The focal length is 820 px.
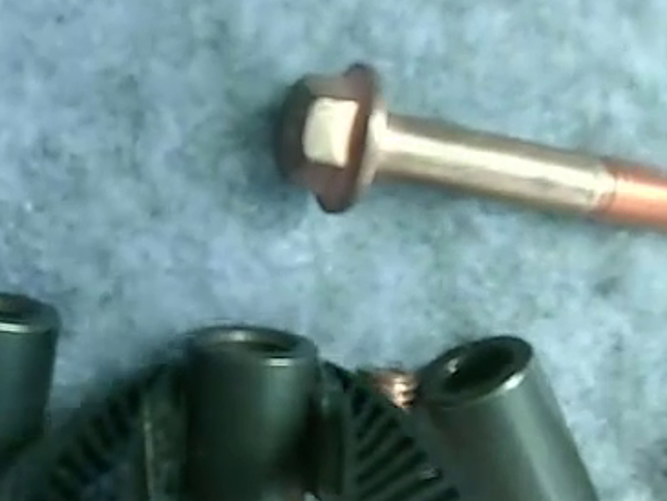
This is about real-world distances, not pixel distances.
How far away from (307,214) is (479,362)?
0.034 meters

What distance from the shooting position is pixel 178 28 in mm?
110

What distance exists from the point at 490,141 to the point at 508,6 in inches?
0.86

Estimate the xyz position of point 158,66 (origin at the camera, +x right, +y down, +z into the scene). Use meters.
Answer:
(-0.024, -0.025, 0.110)

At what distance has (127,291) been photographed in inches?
4.47

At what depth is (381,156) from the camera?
0.108 m

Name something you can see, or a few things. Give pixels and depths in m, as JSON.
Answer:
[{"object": "dark sleeve", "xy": [243, 470], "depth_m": 0.106}, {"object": "copper bolt", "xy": [503, 167], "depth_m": 0.115}]

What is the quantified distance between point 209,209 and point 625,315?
69 mm

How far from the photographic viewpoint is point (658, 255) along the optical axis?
0.443ft

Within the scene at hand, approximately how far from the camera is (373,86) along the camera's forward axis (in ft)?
0.344

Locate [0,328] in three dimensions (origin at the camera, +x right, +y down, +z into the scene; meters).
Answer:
(-0.040, 0.009, 0.097)

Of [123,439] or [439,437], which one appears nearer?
[123,439]

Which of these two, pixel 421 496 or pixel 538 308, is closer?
pixel 421 496

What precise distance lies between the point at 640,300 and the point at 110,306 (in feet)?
0.271

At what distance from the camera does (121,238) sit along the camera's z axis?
0.368 ft

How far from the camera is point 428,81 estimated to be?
0.120 metres

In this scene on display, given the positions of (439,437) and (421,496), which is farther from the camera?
(439,437)

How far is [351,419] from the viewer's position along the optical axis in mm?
107
